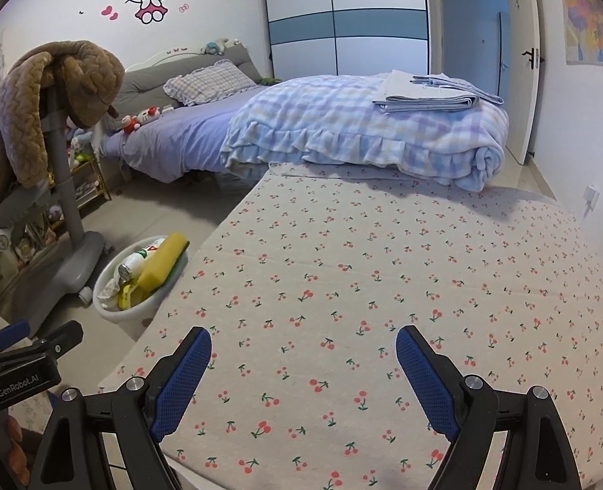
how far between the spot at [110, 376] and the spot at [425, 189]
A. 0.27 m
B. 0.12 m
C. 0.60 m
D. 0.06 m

C

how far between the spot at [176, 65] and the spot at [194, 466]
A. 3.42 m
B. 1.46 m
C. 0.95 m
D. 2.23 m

D

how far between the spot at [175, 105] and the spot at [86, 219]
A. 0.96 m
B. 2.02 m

A

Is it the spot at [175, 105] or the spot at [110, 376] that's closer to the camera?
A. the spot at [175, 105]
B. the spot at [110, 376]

B

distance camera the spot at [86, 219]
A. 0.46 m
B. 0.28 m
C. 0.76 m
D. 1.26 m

D

